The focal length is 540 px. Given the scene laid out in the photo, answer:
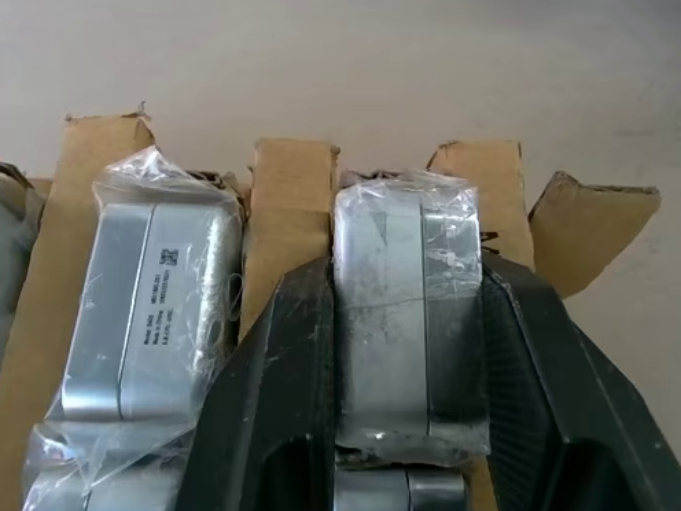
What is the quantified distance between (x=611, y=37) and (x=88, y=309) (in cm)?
18.8

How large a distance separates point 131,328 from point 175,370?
0.011m

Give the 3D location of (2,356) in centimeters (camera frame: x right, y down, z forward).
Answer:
(-6.5, 1.9, 10.5)

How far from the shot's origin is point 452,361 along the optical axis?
83 millimetres

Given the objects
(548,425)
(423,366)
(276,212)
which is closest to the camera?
(548,425)

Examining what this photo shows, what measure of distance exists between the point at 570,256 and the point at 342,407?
66 mm

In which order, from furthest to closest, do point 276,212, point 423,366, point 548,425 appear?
point 276,212 → point 423,366 → point 548,425

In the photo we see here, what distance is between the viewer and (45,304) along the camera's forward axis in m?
0.104

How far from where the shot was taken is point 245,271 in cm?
10.8

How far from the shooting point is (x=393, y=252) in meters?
0.088

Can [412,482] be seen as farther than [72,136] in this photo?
No

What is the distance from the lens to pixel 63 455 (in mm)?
85

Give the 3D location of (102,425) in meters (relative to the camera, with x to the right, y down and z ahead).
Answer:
(-0.038, 0.027, 0.088)

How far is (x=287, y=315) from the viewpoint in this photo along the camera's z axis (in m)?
0.077

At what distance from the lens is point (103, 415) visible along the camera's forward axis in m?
0.088

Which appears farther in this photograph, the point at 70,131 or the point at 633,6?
the point at 633,6

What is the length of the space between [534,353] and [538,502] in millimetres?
17

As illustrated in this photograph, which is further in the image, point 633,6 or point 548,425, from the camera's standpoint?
point 633,6

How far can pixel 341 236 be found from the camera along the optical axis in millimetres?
91

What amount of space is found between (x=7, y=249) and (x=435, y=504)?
0.094m

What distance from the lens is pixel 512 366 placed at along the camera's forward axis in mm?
70

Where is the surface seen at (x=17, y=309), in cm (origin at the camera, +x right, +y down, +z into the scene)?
(-6.2, 1.0, 10.4)
